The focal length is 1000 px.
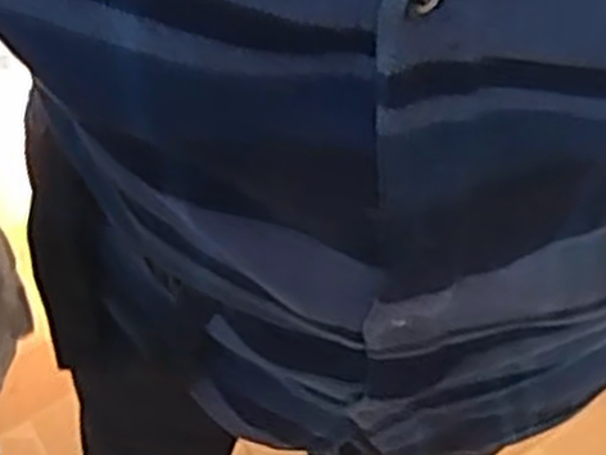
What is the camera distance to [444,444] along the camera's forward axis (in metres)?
0.590

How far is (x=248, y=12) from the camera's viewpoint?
256 millimetres

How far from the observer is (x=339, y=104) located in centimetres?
26.7

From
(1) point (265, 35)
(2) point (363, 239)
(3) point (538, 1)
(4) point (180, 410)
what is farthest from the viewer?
(4) point (180, 410)

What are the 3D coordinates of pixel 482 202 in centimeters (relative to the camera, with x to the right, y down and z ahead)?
(5.4, -0.8, 30.3)

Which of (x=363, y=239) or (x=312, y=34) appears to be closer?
(x=312, y=34)

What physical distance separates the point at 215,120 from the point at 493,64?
80 mm

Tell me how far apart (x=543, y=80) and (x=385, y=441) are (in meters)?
0.327

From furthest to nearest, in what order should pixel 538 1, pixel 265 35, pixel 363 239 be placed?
1. pixel 363 239
2. pixel 265 35
3. pixel 538 1

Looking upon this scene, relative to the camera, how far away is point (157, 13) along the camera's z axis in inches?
10.45

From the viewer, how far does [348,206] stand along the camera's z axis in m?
0.304

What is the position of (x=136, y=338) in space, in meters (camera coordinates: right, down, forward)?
(-0.098, 0.066, 0.586)

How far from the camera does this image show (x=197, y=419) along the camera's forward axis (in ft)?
2.260

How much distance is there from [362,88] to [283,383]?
0.288 meters

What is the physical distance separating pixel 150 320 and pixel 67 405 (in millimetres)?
916

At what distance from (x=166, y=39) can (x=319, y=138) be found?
0.050m

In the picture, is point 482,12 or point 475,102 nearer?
point 482,12

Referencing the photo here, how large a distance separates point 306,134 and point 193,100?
1.31 inches

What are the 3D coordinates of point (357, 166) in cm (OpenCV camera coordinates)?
(1.5, -1.7, 28.3)

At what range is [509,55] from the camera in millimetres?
251

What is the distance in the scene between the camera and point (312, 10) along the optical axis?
24.8cm

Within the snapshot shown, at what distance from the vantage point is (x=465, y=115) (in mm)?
267

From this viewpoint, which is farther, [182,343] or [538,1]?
[182,343]
